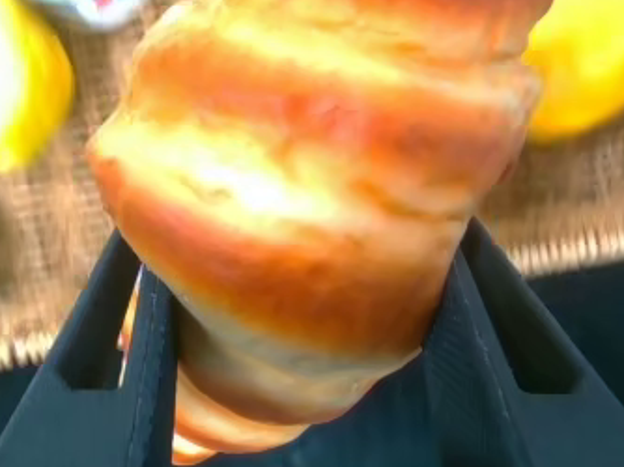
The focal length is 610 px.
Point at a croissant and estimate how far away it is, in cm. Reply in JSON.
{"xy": [309, 141], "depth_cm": 8.0}
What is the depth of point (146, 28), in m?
0.238
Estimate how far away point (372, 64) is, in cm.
7.8
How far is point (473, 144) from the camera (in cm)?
8.2
